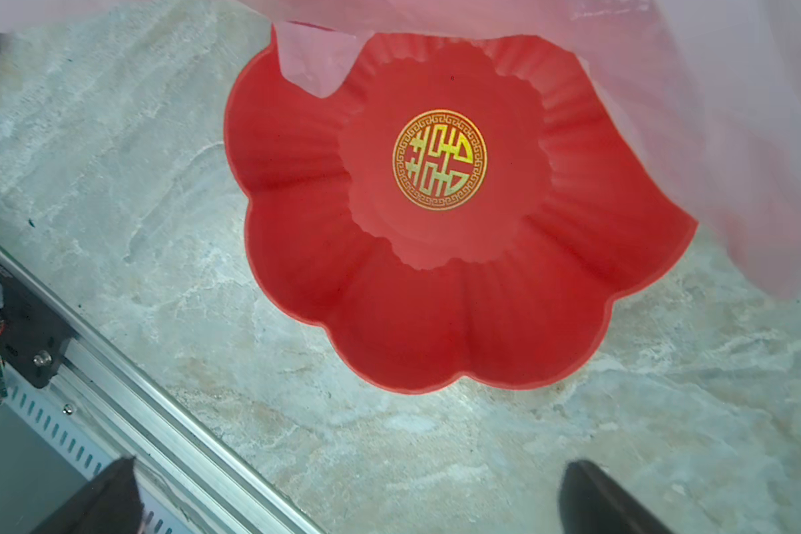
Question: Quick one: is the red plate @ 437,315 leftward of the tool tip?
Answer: Nope.

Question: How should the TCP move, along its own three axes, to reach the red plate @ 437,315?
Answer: Right: 59 mm; down: 91 mm; forward: 177 mm.

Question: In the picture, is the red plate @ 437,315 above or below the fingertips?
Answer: Above.

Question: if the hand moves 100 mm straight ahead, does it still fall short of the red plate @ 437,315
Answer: Yep.

